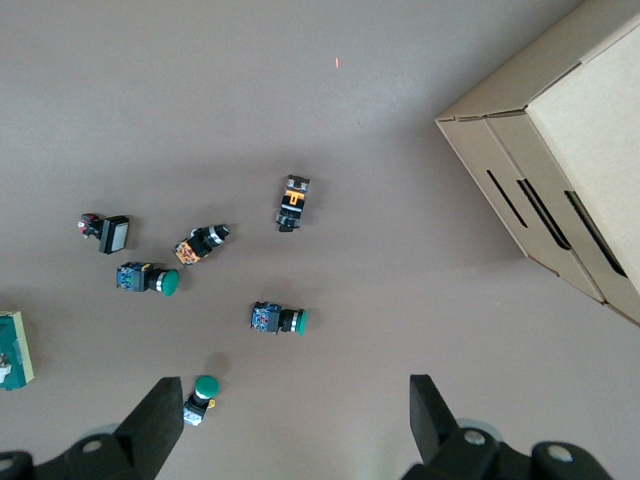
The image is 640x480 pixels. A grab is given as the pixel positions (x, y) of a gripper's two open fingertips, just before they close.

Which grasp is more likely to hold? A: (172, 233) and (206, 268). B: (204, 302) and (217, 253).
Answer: A

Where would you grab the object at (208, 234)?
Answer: [[190, 224], [217, 255]]

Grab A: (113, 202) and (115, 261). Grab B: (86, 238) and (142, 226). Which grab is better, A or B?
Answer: A

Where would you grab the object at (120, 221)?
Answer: [[111, 207], [121, 256]]

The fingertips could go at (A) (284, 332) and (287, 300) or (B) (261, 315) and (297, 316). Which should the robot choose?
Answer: A

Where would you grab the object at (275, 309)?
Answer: [[250, 307], [306, 328]]

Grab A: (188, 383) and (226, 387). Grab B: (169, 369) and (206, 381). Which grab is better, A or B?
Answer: A

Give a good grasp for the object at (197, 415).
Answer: [[188, 398], [224, 384]]

